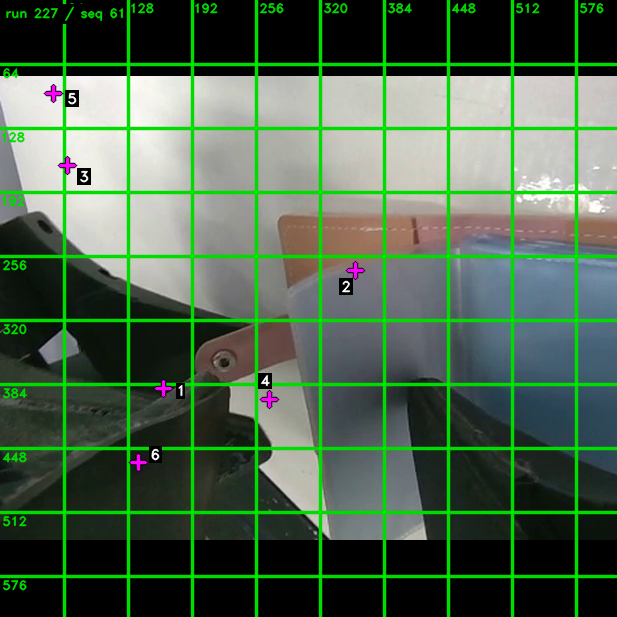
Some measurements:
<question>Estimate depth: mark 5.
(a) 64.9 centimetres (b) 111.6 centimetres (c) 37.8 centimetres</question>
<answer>c</answer>
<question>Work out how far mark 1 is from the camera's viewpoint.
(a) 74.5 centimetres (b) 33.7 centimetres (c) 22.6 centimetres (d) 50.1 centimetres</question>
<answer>c</answer>
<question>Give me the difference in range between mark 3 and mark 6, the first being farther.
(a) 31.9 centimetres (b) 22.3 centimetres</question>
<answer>a</answer>
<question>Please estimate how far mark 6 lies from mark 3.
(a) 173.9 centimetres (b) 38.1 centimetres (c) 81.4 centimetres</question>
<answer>b</answer>
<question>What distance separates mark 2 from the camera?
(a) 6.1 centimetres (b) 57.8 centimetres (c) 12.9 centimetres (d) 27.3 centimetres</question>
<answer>c</answer>
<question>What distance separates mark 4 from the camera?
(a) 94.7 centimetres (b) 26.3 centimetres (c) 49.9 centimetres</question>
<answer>b</answer>
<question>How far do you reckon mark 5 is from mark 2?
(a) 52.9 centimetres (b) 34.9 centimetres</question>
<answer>b</answer>
